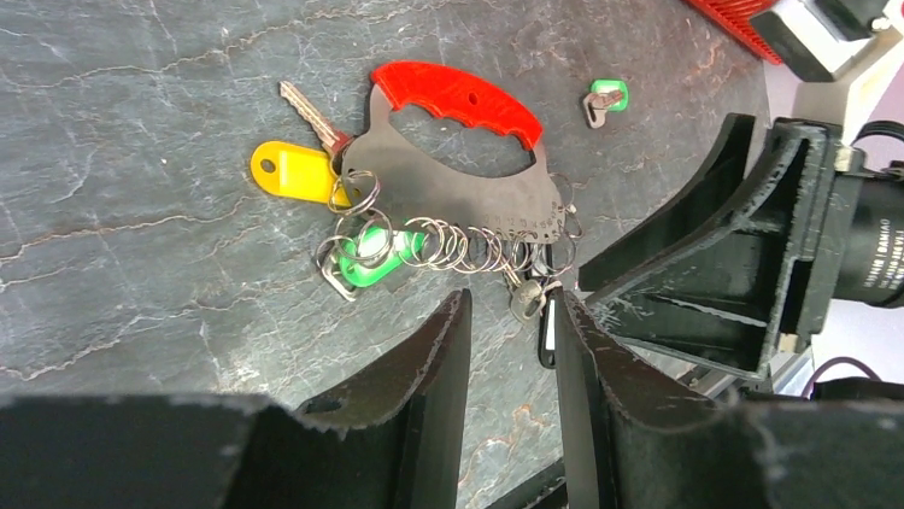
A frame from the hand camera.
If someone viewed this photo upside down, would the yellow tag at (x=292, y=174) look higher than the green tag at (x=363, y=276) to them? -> No
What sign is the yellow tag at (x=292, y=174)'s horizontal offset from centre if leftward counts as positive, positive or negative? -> Positive
